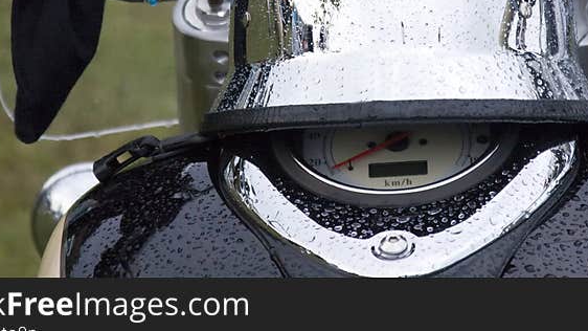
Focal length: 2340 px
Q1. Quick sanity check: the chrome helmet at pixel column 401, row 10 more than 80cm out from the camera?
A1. yes

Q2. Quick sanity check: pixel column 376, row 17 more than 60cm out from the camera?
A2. yes

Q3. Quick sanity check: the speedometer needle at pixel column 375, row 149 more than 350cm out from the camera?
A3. no

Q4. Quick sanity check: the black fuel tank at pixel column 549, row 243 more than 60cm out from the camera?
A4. yes

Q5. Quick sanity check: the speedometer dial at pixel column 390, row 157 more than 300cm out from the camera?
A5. no

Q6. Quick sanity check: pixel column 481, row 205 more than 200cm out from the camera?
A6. no

